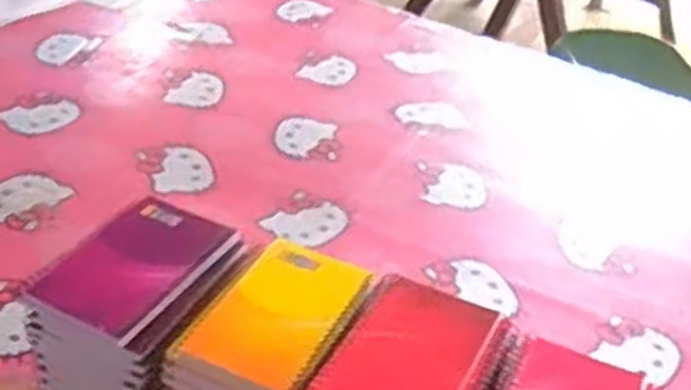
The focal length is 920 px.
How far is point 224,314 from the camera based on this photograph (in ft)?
1.933

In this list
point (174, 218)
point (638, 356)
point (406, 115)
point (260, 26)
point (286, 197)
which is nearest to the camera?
point (174, 218)

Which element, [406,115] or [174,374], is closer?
[174,374]

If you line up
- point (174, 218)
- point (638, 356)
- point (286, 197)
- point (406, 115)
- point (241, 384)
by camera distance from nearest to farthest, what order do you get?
point (241, 384) → point (174, 218) → point (638, 356) → point (286, 197) → point (406, 115)

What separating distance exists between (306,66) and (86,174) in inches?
12.88

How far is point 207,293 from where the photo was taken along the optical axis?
638mm

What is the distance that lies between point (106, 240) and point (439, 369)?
26.0 centimetres

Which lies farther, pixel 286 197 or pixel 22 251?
pixel 286 197

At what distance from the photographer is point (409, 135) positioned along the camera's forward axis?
101.0cm

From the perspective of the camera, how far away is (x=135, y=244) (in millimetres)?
648

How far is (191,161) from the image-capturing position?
0.922 m

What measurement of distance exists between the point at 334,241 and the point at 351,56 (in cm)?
36.7

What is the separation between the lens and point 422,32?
1.212m

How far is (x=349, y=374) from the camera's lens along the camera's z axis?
560mm

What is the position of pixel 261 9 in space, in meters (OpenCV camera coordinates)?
(-0.110, -0.244, 1.223)

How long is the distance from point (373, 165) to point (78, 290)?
1.342 feet

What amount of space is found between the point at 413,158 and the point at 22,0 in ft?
1.792

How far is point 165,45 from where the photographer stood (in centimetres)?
111.8

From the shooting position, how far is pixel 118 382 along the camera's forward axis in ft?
1.983

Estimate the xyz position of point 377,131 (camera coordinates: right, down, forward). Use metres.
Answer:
(0.035, -0.070, 1.009)

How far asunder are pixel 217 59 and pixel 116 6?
0.198 metres

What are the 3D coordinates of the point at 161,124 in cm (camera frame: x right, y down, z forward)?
(-19.2, -7.4, 96.8)

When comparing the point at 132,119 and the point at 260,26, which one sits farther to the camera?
the point at 260,26
